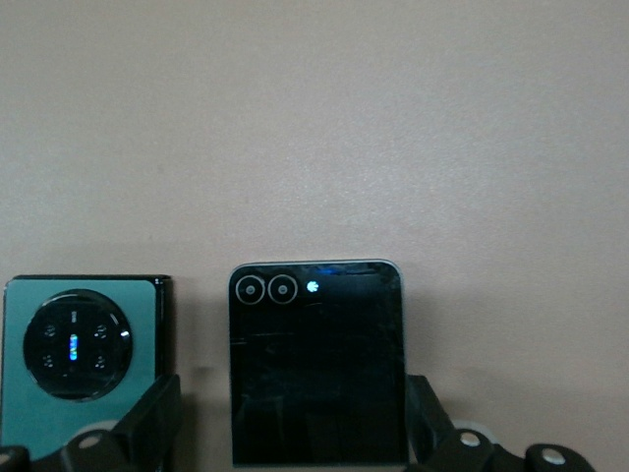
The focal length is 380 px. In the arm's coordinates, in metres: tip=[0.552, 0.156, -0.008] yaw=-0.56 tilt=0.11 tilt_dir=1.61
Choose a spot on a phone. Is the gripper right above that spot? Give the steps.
Phone: pixel (317, 329)
Where the gripper would land: (293, 384)
Offset right in the image ≈ 0.012 m
Offset up in the image ≈ 0.026 m
Image right, in the arm's axes = (cos(yaw), sin(yaw)) = (cos(-0.56), sin(-0.56)) = (0.847, -0.531)
Image up, in the arm's axes = (-sin(yaw), cos(yaw)) = (0.531, 0.847)
Move = offset right × image right + offset up × image up = 0.012 × (0.847, -0.531) + 0.026 × (0.531, 0.847) = (0.024, 0.016) m
Target = tip + move = (0.552, 0.156) + (0.024, 0.016) = (0.576, 0.172) m
Distance to move = √(0.024² + 0.016²) = 0.029 m
Lined up (within 0.02 m)? 0.029 ≥ 0.02, so no
